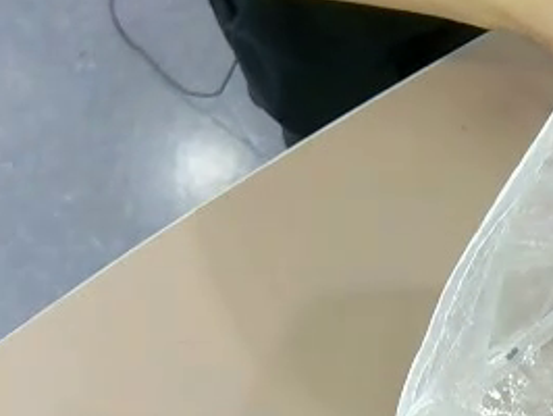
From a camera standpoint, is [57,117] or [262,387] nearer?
[262,387]

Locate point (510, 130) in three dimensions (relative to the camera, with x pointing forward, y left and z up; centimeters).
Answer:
(45.6, -14.5, 5.1)

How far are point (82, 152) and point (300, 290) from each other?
1.061 metres

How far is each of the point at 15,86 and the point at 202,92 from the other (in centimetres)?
39.1

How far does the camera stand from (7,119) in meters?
1.443

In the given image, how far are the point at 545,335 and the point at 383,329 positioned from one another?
3.64 inches

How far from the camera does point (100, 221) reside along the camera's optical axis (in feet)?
4.471

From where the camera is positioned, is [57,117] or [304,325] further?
[57,117]

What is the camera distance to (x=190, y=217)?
1.481ft

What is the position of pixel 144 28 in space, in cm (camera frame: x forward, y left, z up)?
(148.8, 27.1, 36.4)

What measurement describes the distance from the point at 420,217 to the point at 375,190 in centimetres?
3.2

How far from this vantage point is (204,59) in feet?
4.776

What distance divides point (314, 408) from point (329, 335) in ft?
0.138

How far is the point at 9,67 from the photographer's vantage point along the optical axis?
4.860ft

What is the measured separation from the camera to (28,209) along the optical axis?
1.381m

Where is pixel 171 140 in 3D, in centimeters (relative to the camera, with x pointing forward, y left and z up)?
(140.5, 19.7, 12.8)

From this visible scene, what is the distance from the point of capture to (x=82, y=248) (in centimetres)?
134.9

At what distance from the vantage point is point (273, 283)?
1.422 ft

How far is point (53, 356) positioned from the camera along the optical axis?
429mm

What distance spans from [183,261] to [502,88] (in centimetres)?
22.6
